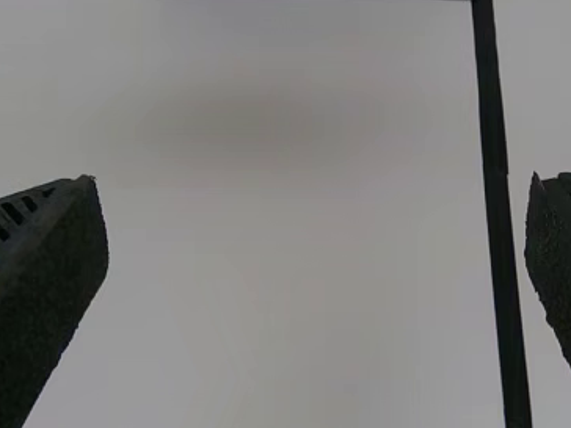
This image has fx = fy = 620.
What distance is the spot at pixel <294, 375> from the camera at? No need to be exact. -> Approximately 425 millimeters.
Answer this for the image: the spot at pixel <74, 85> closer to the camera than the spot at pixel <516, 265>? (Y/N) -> N
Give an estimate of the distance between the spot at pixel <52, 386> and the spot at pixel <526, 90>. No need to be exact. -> Approximately 410 millimeters.
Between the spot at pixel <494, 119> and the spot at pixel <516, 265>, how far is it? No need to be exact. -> My estimate is 119 millimeters.
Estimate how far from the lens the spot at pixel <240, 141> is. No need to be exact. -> Around 487 millimeters.
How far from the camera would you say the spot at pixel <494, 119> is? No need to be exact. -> Looks like 471 millimeters.
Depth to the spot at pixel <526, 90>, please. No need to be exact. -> I'd say 477 millimeters.
